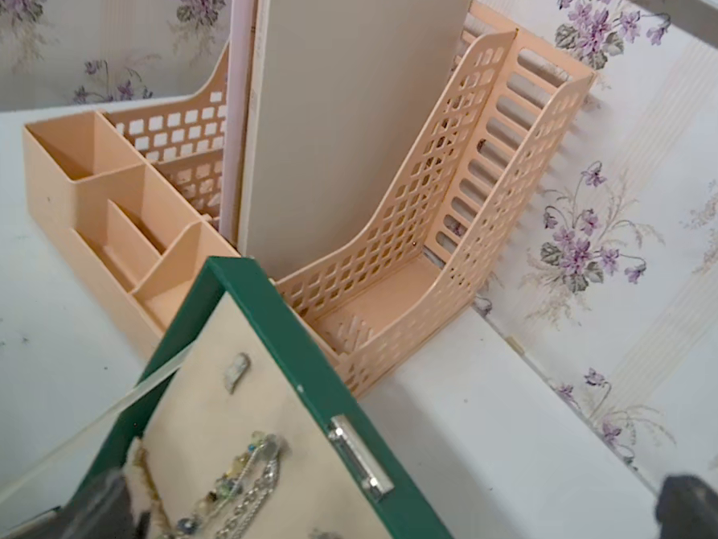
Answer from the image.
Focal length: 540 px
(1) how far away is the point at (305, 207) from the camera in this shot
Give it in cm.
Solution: 46.3 cm.
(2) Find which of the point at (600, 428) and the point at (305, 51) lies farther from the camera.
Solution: The point at (600, 428).
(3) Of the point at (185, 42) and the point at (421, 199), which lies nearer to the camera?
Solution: The point at (421, 199).
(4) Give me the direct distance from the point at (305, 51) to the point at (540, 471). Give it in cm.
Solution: 39.6 cm.
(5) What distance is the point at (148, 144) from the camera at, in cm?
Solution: 56.9 cm.
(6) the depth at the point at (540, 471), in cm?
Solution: 50.7 cm.
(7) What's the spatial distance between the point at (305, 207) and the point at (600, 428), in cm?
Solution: 38.4 cm.
